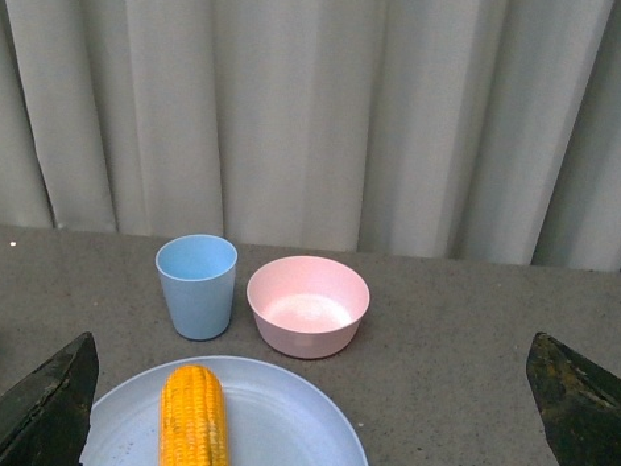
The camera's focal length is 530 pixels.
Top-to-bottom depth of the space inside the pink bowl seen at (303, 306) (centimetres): 4
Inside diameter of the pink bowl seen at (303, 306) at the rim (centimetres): 11
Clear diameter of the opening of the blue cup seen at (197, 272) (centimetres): 7
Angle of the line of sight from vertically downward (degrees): 59
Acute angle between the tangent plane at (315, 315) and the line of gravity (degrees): 85
